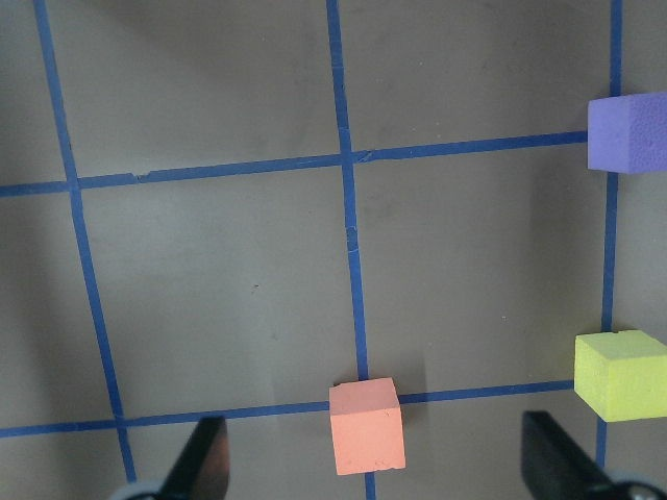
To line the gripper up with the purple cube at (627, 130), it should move 210 millimeters right and 125 millimeters up.
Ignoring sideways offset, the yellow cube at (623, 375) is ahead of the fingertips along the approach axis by 246 millimeters.
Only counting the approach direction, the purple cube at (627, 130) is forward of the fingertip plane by 224 millimeters.
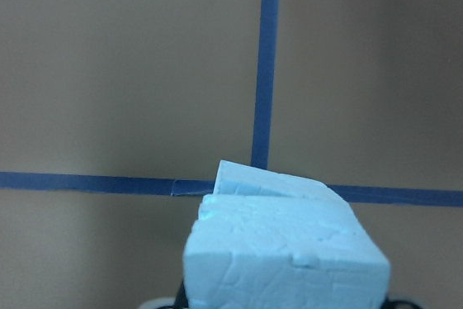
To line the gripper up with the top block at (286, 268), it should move 2 millimeters right and 20 millimeters up.
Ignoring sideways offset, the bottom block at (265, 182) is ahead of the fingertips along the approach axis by 49 millimeters.
